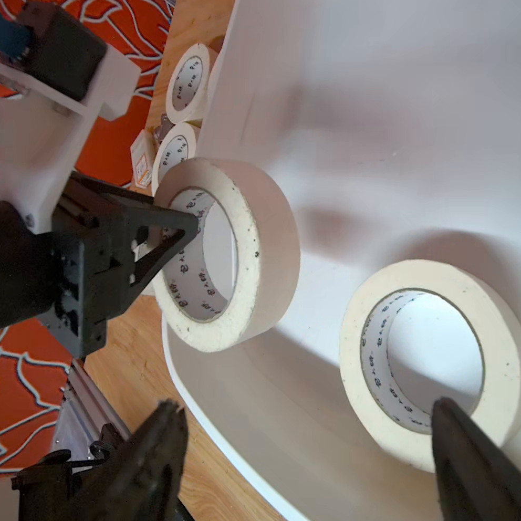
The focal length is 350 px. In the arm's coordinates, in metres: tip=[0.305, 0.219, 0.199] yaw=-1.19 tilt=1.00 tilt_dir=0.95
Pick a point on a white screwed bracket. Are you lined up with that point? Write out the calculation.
White screwed bracket: at (40, 129)
Where the gripper would land if lowered vertically: (488, 378)
Gap right in the image ~ -0.136 m
Gap up in the image ~ 0.113 m
Image right, in the arm's axes = (cos(yaw), sin(yaw)) = (cos(-1.19), sin(-1.19)) = (0.372, -0.928)
Image up, in the arm's axes = (-sin(yaw), cos(yaw)) = (0.928, 0.372)
Move = gap right * image right + gap up * image up = -0.136 * (0.372, -0.928) + 0.113 * (0.928, 0.372) = (0.054, 0.168) m
New position = tip + move = (0.305, 0.219) + (0.054, 0.168) = (0.359, 0.387) m
Length of the move = sqrt(0.054**2 + 0.168**2) = 0.176 m
Lined up (within 0.02 m)? 0.176 >= 0.02, so no
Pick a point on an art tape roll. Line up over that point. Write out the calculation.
Art tape roll: at (397, 423)
Where the gripper would land if lowered vertically: (488, 378)
Gap right in the image ~ -0.049 m
Gap up in the image ~ -0.026 m
Image right, in the arm's axes = (cos(yaw), sin(yaw)) = (cos(-1.19), sin(-1.19)) = (0.372, -0.928)
Image up, in the arm's axes = (-sin(yaw), cos(yaw)) = (0.928, 0.372)
Move = gap right * image right + gap up * image up = -0.049 * (0.372, -0.928) + (-0.026) * (0.928, 0.372) = (-0.042, 0.036) m
New position = tip + move = (0.305, 0.219) + (-0.042, 0.036) = (0.263, 0.255) m
Length of the move = sqrt((-0.042)**2 + 0.036**2) = 0.055 m
Lined up before the move (within 0.02 m)? 0.055 >= 0.02, so no
